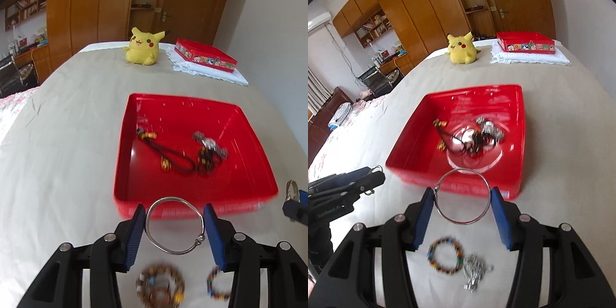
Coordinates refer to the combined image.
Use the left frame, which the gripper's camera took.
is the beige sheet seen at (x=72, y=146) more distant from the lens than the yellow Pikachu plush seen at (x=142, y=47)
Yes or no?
No

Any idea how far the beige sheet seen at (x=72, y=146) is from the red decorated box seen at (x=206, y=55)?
60.8cm

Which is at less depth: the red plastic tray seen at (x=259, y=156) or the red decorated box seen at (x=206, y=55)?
The red plastic tray

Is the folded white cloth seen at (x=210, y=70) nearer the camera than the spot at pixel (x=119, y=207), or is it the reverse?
The spot at pixel (x=119, y=207)

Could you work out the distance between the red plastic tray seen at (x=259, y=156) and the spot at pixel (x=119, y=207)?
25.4cm

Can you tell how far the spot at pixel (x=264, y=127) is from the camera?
39.9cm

